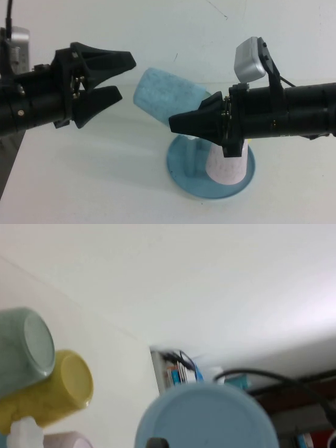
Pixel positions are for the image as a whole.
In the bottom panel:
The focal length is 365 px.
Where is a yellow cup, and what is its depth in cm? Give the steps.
Position in the image: (45, 394)
Edges: (0, 432), (87, 367)
Span in pixels = sqrt((87 - 0)^2 + (432 - 367)^2) = 109 px
Real span ≈ 10.2 cm
Distance from the camera = focal length * real span / span in pixels = 365 * 10.2 / 109 = 34.2 cm
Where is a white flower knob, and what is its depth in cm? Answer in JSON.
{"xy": [25, 439], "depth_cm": 26.0}
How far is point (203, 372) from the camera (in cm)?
141.1
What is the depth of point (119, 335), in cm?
94.5
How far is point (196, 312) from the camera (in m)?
0.879
